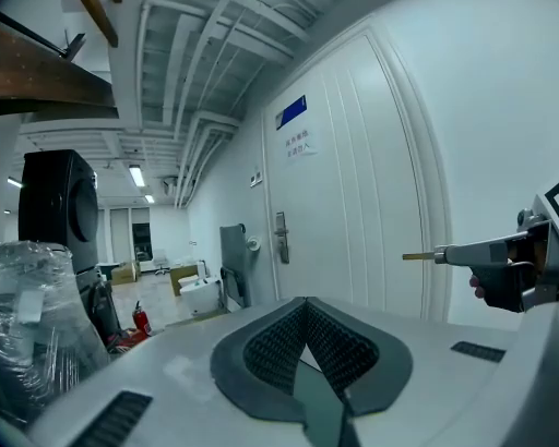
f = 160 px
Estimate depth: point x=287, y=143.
It's about 0.98 m away.
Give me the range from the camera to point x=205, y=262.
Looks like 3.44 m.
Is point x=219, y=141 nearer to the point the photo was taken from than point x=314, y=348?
No
